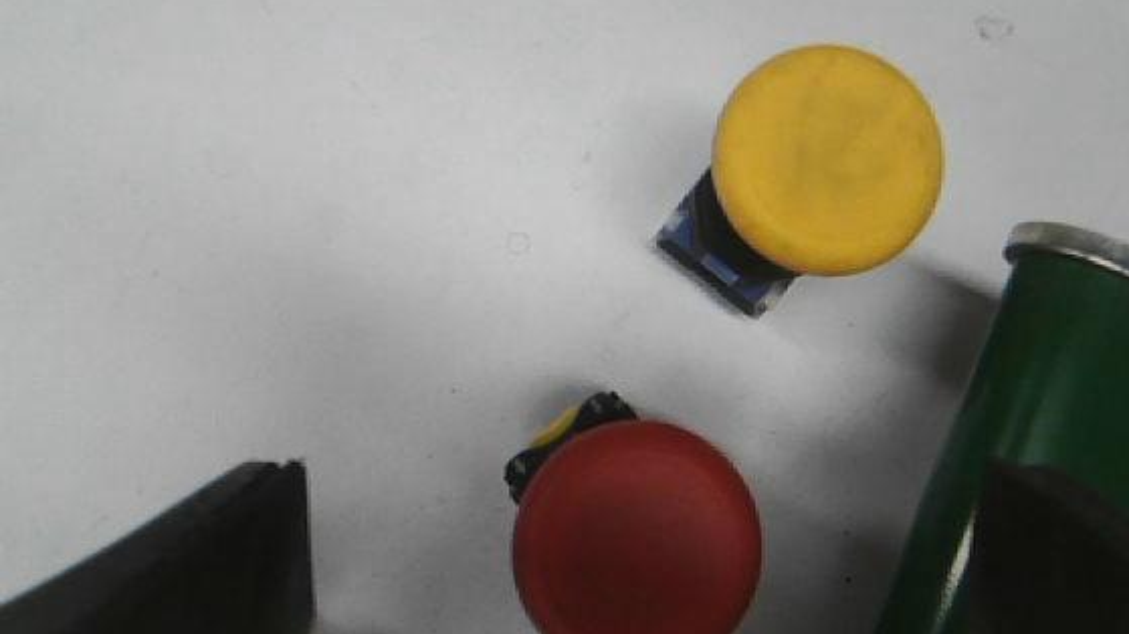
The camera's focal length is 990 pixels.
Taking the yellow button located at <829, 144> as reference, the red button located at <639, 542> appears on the left side in the photo.
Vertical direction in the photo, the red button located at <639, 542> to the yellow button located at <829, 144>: up.
